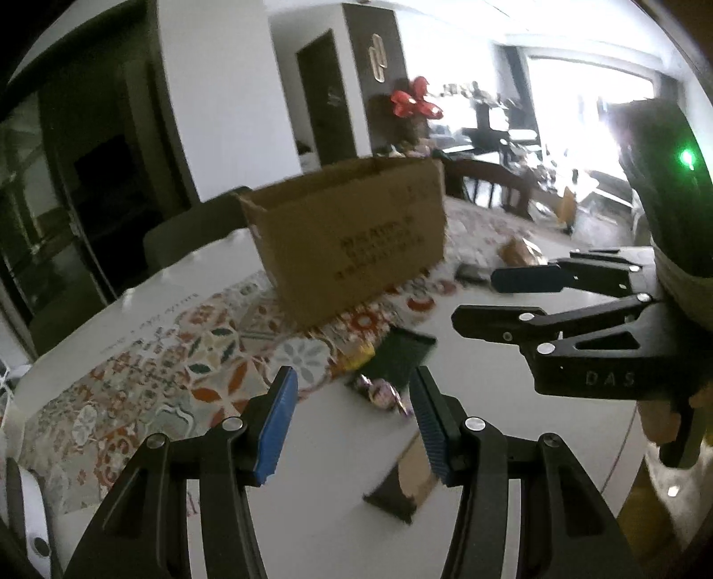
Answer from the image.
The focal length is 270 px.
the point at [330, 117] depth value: 274.0 cm
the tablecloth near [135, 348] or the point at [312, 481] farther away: the tablecloth near [135, 348]
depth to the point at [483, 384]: 22.5 cm
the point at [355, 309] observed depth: 34.3 cm
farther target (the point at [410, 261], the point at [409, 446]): the point at [410, 261]
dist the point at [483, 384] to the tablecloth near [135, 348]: 51.5 cm
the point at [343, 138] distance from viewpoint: 275.2 cm
